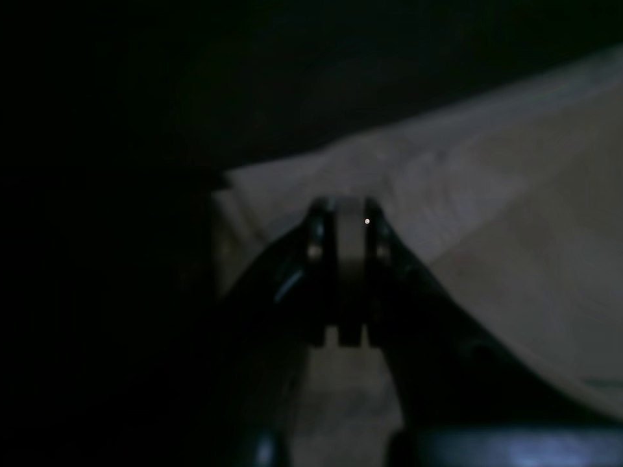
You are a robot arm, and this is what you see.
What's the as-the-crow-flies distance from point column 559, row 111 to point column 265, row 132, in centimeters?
13.4 cm
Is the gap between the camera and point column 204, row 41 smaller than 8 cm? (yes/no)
no
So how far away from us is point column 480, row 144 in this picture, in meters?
0.153 m
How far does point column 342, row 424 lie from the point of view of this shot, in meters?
0.152 m
